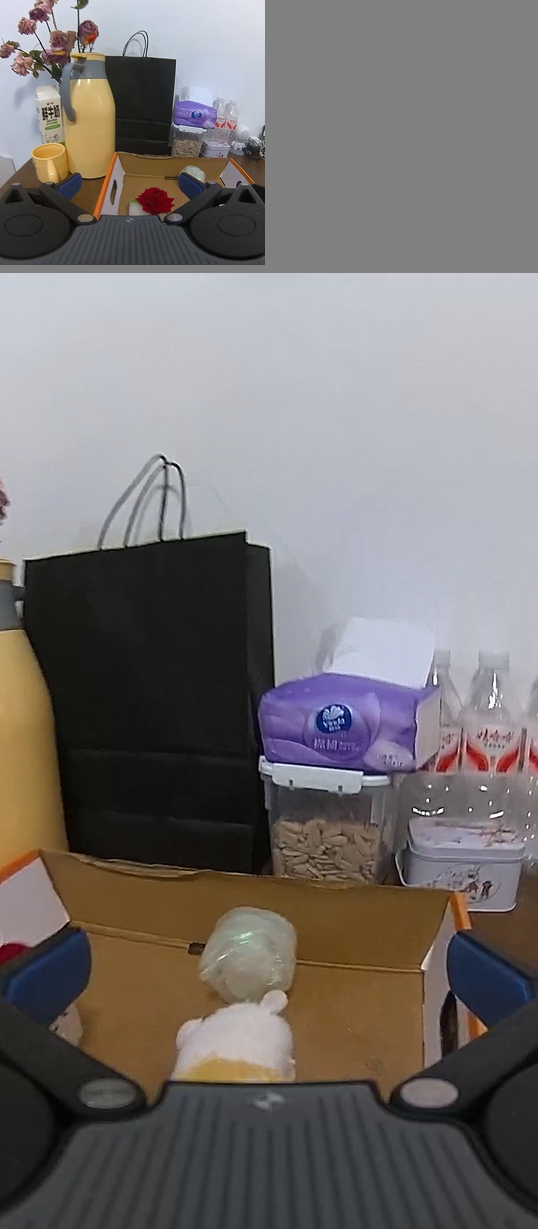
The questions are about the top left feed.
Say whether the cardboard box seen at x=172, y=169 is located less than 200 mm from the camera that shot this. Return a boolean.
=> False
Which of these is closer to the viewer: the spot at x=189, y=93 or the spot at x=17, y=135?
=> The spot at x=189, y=93
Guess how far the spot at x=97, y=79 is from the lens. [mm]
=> 335 mm
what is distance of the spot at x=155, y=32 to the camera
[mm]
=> 486 mm
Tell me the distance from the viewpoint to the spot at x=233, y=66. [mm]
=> 508 mm
